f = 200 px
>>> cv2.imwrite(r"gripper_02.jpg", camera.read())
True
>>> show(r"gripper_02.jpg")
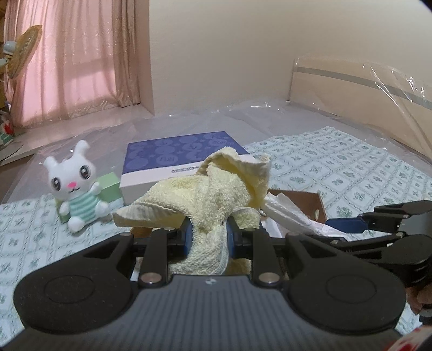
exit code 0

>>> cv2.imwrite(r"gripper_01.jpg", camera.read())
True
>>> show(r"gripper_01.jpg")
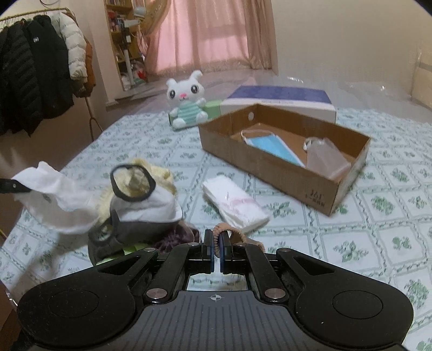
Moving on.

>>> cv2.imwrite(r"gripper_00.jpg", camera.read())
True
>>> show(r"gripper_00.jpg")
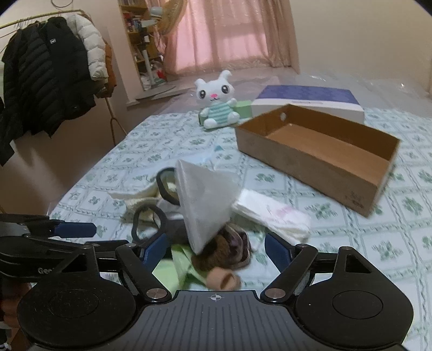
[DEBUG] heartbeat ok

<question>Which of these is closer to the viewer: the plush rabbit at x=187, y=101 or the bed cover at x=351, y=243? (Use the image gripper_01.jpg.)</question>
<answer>The bed cover</answer>
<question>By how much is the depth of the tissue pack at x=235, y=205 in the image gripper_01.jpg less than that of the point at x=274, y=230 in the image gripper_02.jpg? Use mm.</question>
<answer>51 millimeters</answer>
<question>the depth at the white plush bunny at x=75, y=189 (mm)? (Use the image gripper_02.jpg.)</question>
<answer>361 millimeters</answer>
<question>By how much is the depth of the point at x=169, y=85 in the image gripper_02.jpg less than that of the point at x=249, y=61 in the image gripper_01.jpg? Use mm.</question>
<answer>566 millimeters</answer>
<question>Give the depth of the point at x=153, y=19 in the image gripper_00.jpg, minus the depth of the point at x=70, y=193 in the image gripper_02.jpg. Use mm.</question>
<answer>904 millimeters</answer>
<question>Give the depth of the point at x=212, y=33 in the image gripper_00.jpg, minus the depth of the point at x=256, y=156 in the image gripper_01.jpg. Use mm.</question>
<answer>1316 millimeters</answer>
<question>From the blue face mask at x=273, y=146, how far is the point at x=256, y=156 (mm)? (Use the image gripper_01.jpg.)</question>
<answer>136 millimeters</answer>
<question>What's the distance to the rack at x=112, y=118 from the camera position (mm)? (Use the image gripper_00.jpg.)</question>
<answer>1503 millimeters</answer>
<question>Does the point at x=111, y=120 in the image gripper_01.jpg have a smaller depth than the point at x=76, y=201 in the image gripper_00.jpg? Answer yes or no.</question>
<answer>No</answer>
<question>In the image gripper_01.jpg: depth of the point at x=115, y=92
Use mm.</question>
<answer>1605 millimeters</answer>
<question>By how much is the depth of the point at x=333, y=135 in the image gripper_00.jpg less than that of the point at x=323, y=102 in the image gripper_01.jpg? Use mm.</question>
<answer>73 millimeters</answer>
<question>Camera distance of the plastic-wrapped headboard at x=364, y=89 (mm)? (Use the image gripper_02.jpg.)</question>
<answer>999 millimeters</answer>
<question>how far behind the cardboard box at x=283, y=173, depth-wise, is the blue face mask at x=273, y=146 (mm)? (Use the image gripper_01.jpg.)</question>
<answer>145 millimeters</answer>
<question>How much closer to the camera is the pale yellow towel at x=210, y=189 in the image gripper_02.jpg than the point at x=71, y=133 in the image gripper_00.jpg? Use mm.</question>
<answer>1014 millimeters</answer>
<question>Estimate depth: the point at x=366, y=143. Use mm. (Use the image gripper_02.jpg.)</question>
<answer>816 millimeters</answer>
